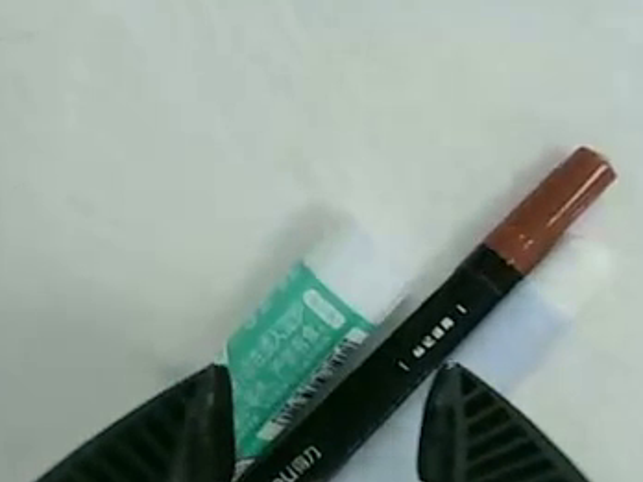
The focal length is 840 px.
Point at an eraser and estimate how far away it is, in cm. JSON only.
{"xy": [303, 337], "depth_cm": 16.5}
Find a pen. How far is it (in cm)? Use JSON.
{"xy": [422, 344], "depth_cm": 16.3}
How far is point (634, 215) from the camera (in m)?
0.166
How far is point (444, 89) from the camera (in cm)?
16.7
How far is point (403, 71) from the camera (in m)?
0.168
